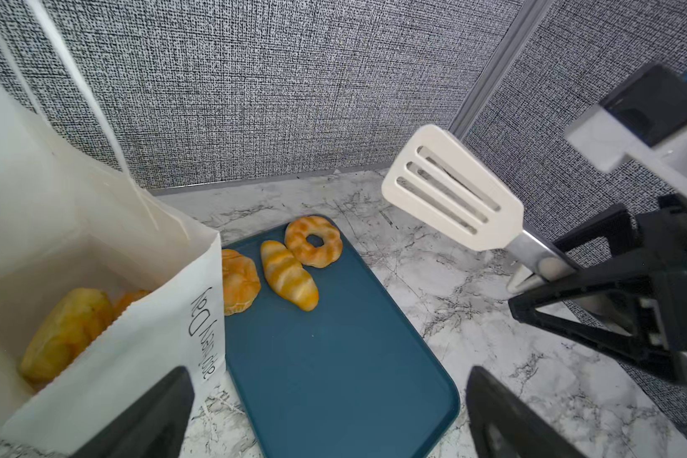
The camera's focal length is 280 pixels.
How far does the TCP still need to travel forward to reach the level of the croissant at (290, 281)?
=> about 0.278 m
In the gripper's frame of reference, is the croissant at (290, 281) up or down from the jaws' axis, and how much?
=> 0.176 m down
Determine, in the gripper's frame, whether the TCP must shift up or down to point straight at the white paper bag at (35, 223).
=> down
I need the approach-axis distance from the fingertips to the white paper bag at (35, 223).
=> about 0.177 m
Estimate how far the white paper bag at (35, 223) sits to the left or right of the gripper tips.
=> 0.273 m left
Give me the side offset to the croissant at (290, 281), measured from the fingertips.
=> 0.049 m left
